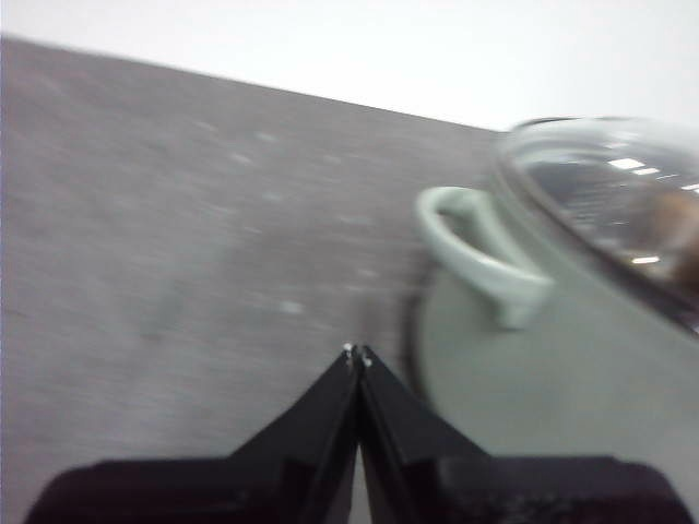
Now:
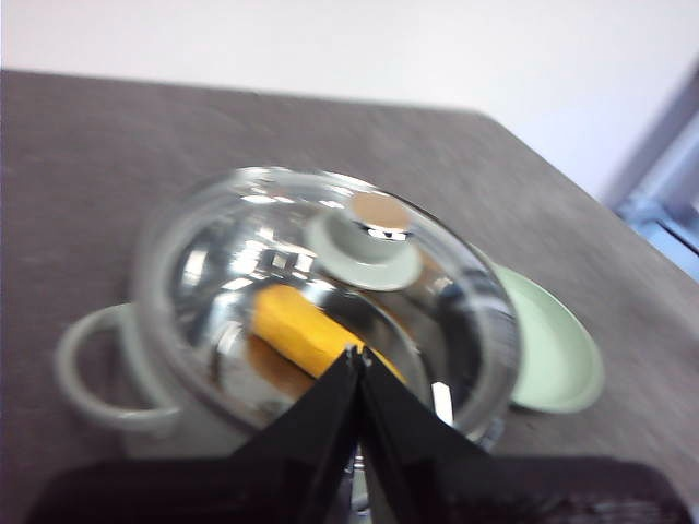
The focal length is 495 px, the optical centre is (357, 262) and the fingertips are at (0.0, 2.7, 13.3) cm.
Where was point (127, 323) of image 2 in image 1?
[480, 205]
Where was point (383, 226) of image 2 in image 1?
out of view
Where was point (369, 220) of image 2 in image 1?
out of view
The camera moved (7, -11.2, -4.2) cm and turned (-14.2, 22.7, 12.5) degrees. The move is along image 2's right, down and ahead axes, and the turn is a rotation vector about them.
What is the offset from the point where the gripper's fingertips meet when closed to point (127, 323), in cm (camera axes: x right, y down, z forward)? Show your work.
Same point in image 1: (480, 205)
Lens distortion: small
Corrected for the turn = (480, 205) rotated by (14.2, -22.7, -12.5) degrees = (253, 70)
Disparity in y = 70 − 323 = -253 px
Pixels from centre = 70 − 262 = -192 px
Depth = (focal length × move down − pixels from centre × move ahead) / disparity = (495 × (-11.2) − (-192) × (-4.2)) / (-253) = (-5544 − 806.4) / (-253) = -6350.4 / (-253) = 25.1 cm
Right of the camera = (x − centre x) × depth / focal length = (127 − 357) × 25.1 / 495 = -11.7 cm
Down from the camera = (y − centre y) × depth / focal length = (323 − 262) × 25.1 / 495 = 3.1 cm
Offset = (right, down, depth) − fingertips = (-11.7, 3.1, 25.1) − (0.0, 2.7, 13.3) = (-11.7, 0.4, 11.8) cm
Between the fingers? no
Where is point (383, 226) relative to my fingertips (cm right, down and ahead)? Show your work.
Same point in image 1: out of view, so can't triangulate
Estimated depth ≈ 26.6 cm
Right of the camera = (x − centre x) × depth / focal length = (383 − 357) × 26.6 / 495 = 1.4 cm
Down from the camera = (y − centre y) × depth / focal length = (226 − 262) × 26.6 / 495 = -1.9 cm
Offset = (right, down, depth) − fingertips = (1.4, -1.9, 26.6) − (0.0, 2.7, 13.3) = (1.4, -4.6, 13.3) cm
Between the fingers? no
